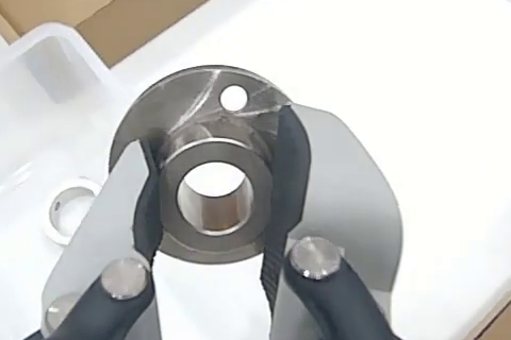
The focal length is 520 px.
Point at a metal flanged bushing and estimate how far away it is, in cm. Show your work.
Location: (207, 122)
Opposite edges: (177, 257), (209, 66)
Size in the image = √((209 − 177)² + (257 − 66)²) = 194 px
Real size ≈ 4.8 cm
Distance from the camera = focal length × real size / size in the image = 520 × 4.8 / 194 = 12.9 cm
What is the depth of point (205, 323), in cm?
32.9
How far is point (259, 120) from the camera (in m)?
0.124
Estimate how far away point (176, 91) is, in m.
0.126
